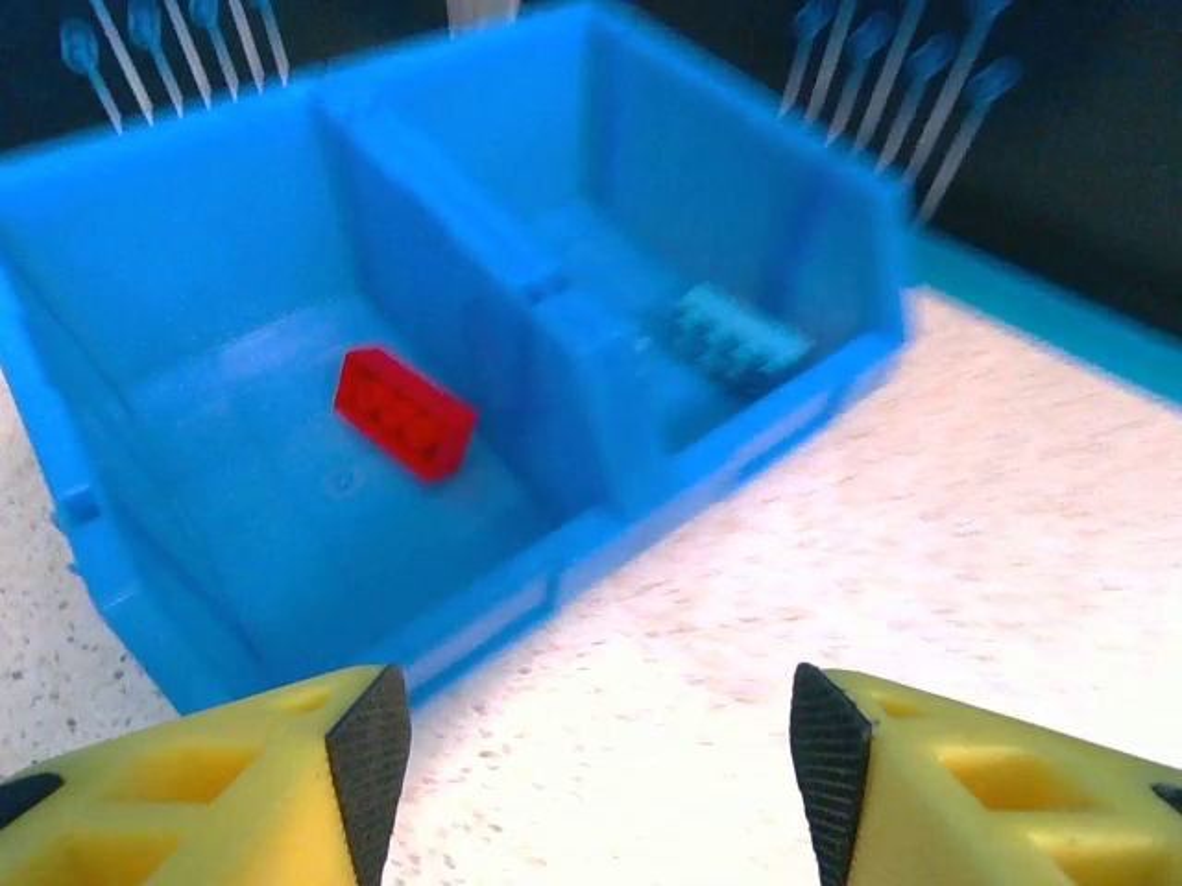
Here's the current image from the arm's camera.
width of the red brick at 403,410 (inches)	1.5
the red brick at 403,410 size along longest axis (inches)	2.7
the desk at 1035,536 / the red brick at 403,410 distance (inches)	11.3
